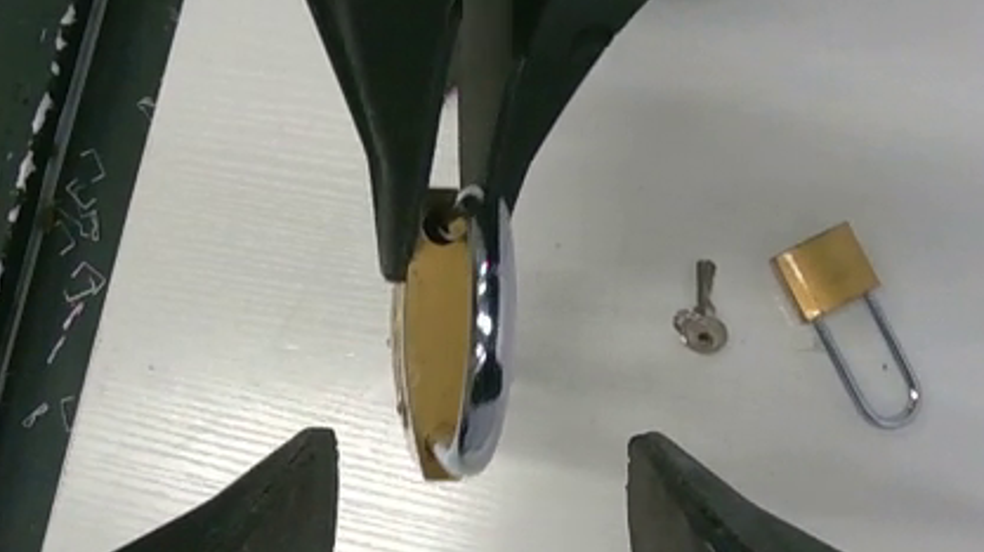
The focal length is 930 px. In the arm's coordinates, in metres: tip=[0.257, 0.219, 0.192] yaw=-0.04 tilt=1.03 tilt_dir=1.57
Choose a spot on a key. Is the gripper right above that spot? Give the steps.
Key: at (699, 324)
Going straight down, the gripper lands at: (488, 459)
Error right in the image ~ 0.065 m
Error up in the image ~ 0.053 m
Image right, in the arm's axes = (cos(yaw), sin(yaw)) = (cos(-0.04), sin(-0.04)) = (0.999, -0.040)
Image up, in the arm's axes = (-sin(yaw), cos(yaw)) = (0.040, 0.999)
Move = error right * image right + error up * image up = 0.065 * (0.999, -0.040) + 0.053 * (0.040, 0.999) = (0.067, 0.050) m
Target = tip + move = (0.257, 0.219) + (0.067, 0.050) = (0.324, 0.269) m
Length of the move = sqrt(0.067**2 + 0.050**2) = 0.084 m
Lined up (within 0.02 m)? 0.084 >= 0.02, so no
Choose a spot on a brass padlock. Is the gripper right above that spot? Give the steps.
Brass padlock: at (824, 272)
Going straight down, the gripper lands at: (488, 459)
Error right in the image ~ 0.107 m
Error up in the image ~ 0.069 m
Image right, in the arm's axes = (cos(yaw), sin(yaw)) = (cos(-0.04), sin(-0.04)) = (0.999, -0.040)
Image up, in the arm's axes = (-sin(yaw), cos(yaw)) = (0.040, 0.999)
Move = error right * image right + error up * image up = 0.107 * (0.999, -0.040) + 0.069 * (0.040, 0.999) = (0.110, 0.065) m
Target = tip + move = (0.257, 0.219) + (0.110, 0.065) = (0.367, 0.284) m
Length of the move = sqrt(0.110**2 + 0.065**2) = 0.128 m
Lined up (within 0.02 m)? 0.128 >= 0.02, so no
